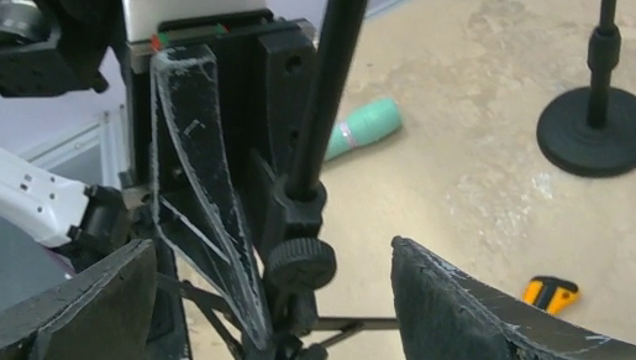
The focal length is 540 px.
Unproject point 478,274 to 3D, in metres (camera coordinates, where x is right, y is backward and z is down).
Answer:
(0.156, -0.543, 0.091)

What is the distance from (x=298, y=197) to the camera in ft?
0.58

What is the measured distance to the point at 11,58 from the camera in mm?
275

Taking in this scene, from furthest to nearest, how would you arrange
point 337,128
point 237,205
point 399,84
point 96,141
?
point 96,141, point 399,84, point 337,128, point 237,205

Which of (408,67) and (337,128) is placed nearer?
(337,128)

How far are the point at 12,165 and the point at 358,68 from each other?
44.8cm

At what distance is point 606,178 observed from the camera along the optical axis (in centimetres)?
55.1

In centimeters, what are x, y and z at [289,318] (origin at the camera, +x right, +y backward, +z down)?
(-1.2, -22.5, 5.7)

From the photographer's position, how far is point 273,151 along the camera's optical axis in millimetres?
219

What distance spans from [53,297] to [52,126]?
853mm

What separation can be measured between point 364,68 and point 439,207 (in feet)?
0.78

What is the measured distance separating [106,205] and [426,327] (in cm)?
51.3

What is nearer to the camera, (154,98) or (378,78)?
(154,98)

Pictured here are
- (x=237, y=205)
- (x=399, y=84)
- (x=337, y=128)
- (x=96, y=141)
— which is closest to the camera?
(x=237, y=205)

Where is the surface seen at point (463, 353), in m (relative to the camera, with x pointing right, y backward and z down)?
(0.024, -0.093, 0.029)

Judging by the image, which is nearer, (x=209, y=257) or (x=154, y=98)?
(x=154, y=98)

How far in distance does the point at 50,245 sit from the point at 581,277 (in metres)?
0.52

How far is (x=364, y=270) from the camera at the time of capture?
1.907 ft

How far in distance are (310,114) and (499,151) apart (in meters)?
0.49

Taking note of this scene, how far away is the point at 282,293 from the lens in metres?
0.21

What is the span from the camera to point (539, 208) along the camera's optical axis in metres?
0.56

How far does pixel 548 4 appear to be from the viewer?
2.258 ft

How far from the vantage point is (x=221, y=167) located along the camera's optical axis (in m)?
0.21
